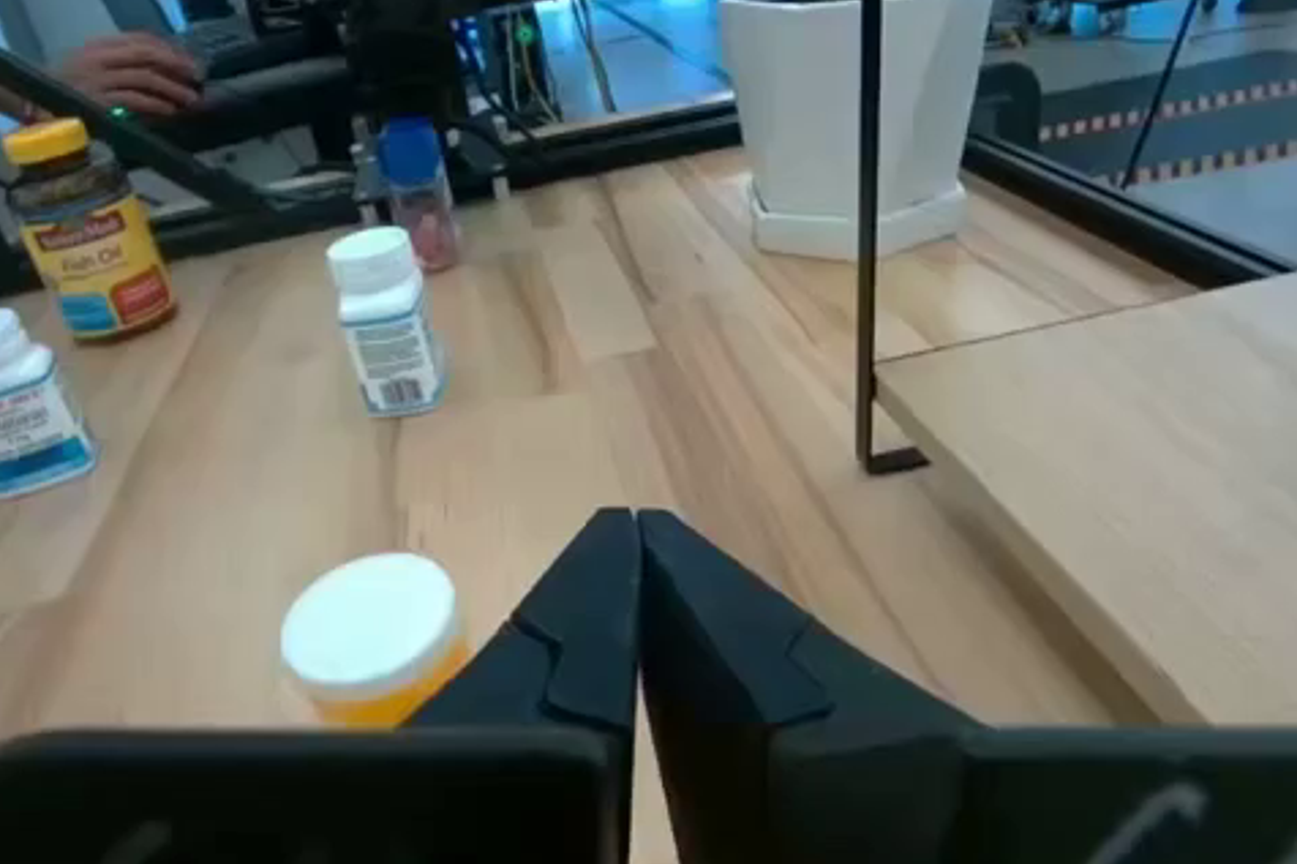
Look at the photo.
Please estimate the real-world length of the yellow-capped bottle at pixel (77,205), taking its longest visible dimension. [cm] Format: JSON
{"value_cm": 13.7}

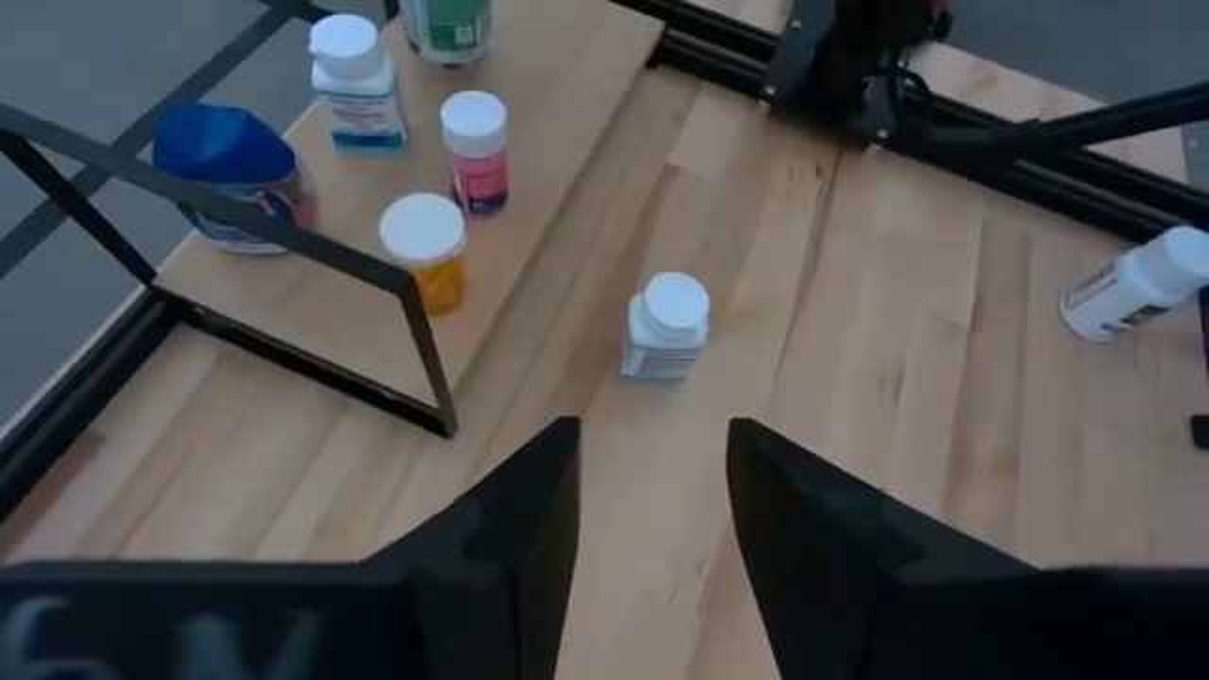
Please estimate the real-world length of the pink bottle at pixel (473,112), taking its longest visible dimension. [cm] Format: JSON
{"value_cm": 8.0}

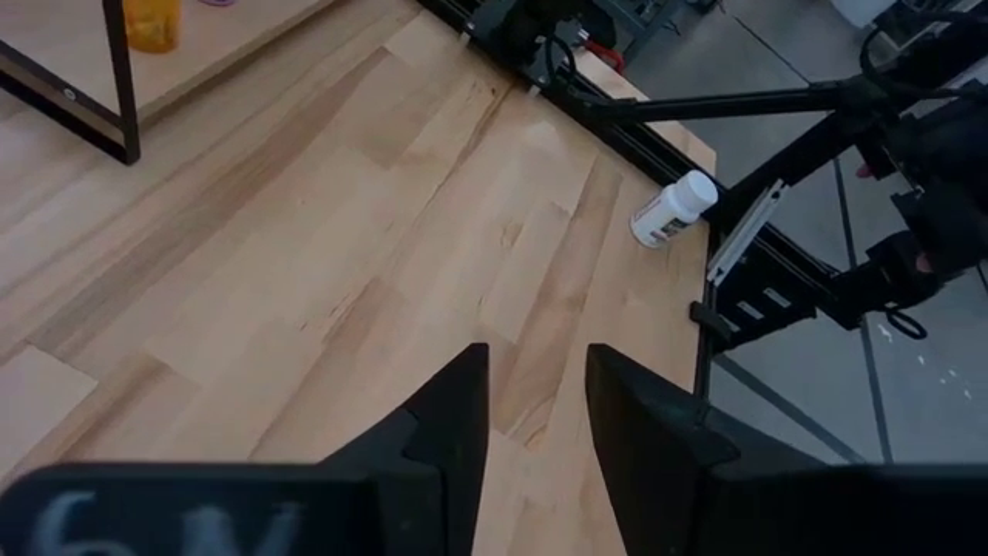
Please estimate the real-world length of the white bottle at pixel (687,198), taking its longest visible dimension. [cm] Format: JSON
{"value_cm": 10.3}

